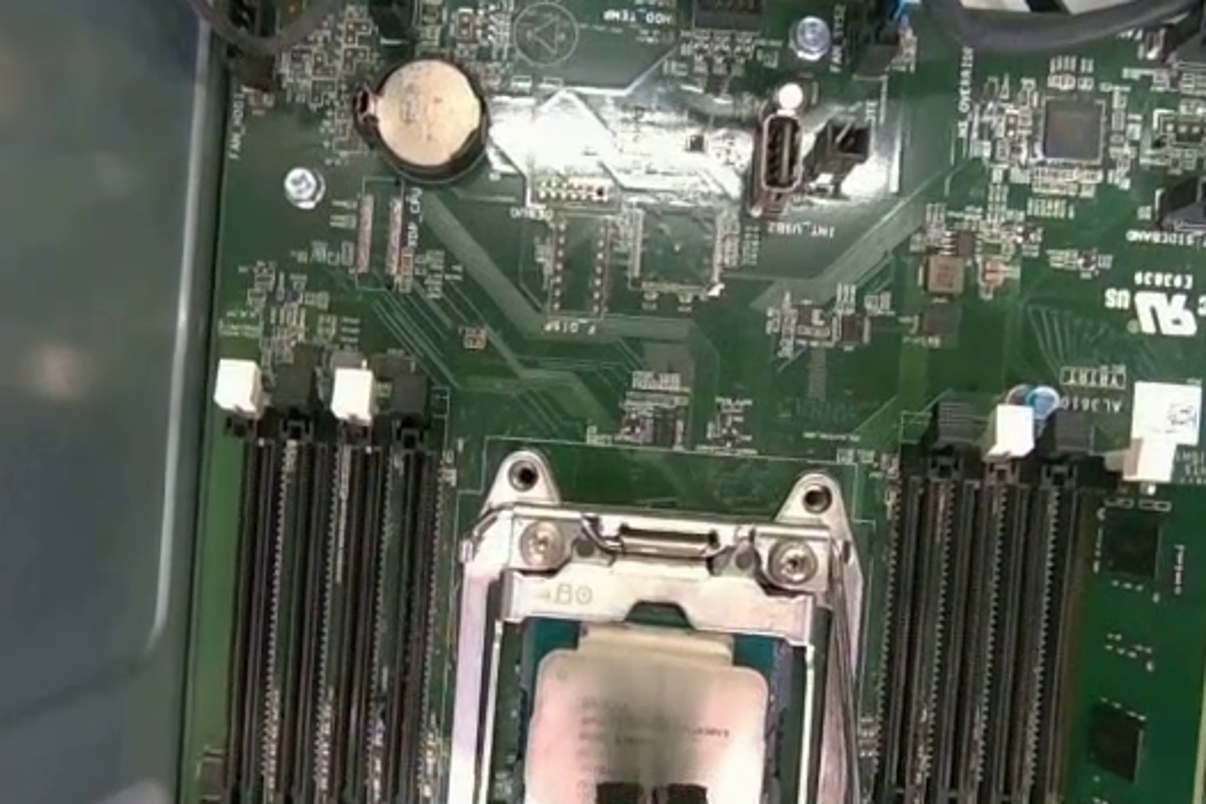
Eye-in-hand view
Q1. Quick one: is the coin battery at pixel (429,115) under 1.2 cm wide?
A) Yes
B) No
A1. B

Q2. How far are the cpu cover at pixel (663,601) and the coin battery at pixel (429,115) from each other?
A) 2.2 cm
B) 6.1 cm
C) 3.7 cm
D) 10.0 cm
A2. D

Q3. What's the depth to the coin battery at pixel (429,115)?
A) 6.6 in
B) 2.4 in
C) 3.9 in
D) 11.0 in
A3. A

